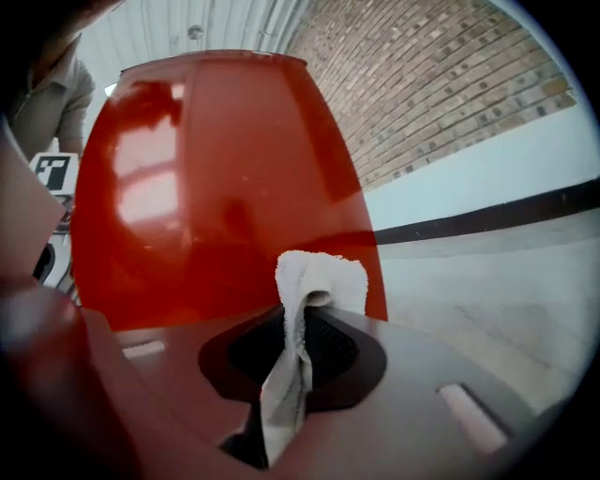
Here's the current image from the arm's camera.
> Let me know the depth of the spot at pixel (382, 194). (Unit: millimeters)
It's 782 millimeters away.
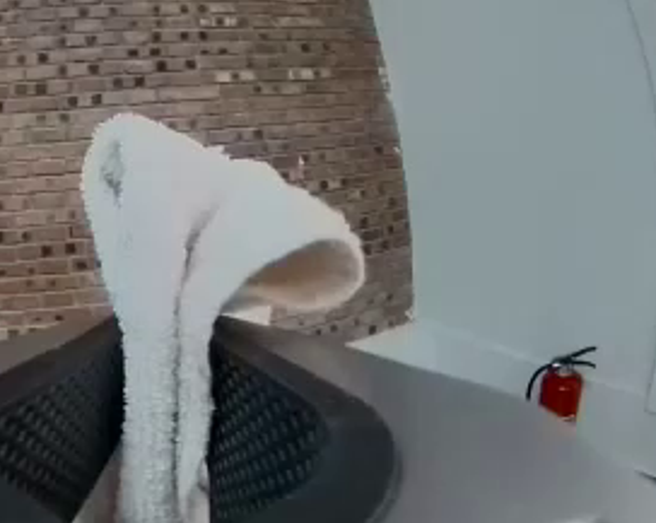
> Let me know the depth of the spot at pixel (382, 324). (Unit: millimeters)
It's 1841 millimeters away.
